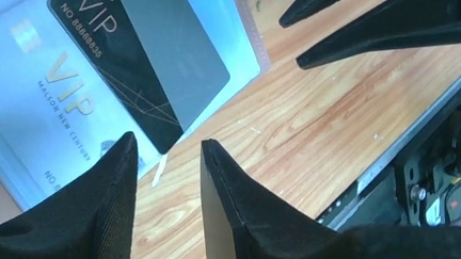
Operator: Which side of the gripper, from the camera's view, would an incorrect description put the VIP credit card @ <61, 117> on, right or left?
Robot: right
Operator: Which of the VIP credit card @ <61, 117> or the dark VIP card @ <121, 7> survives longer if the picture is cropped upward from its bottom?
Robot: the dark VIP card
